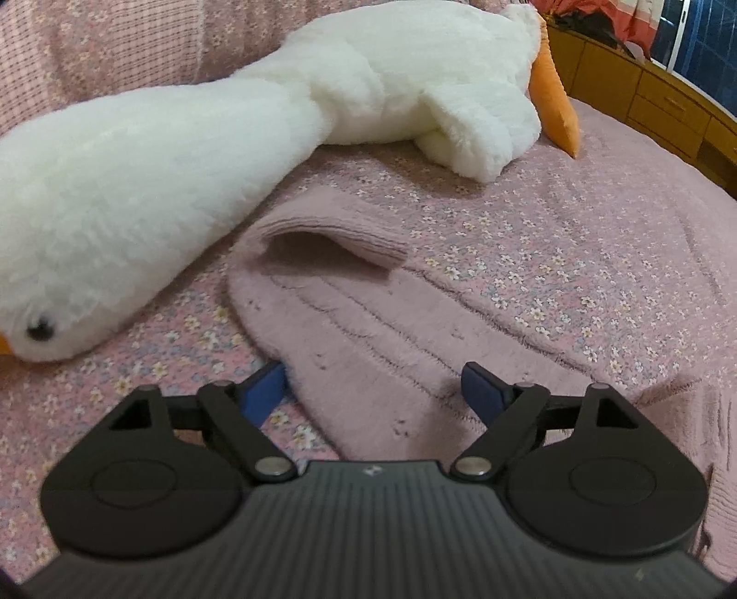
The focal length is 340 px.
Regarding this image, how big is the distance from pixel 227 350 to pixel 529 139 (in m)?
0.365

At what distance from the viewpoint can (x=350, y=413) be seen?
14.5 cm

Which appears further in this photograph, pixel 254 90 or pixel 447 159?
pixel 447 159

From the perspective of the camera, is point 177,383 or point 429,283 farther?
point 429,283

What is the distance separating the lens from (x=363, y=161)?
12.53 inches

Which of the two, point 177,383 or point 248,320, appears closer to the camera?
point 177,383

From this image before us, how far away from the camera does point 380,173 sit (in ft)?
1.012

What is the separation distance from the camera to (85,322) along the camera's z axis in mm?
114

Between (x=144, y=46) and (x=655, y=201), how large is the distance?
691 millimetres

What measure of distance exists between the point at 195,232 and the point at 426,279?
5.50 inches

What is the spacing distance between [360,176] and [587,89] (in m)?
2.051

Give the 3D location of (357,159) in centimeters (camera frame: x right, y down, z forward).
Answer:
(-1.7, -12.2, 32.0)

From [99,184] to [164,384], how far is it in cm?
9.4

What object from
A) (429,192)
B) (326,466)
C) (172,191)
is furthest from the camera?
(429,192)

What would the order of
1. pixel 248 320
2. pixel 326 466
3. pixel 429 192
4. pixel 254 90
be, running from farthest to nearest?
pixel 429 192, pixel 254 90, pixel 248 320, pixel 326 466

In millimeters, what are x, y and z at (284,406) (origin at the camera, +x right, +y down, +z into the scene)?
(-41, 55, 144)

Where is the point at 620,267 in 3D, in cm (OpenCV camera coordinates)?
(23.1, -1.7, 26.1)

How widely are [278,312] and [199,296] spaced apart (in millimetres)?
50

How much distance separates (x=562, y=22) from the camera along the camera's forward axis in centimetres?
135.6

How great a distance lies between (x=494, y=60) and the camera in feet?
1.000

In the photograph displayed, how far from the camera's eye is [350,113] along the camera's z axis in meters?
0.257

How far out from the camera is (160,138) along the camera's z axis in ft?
0.406

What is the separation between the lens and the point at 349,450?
132 mm
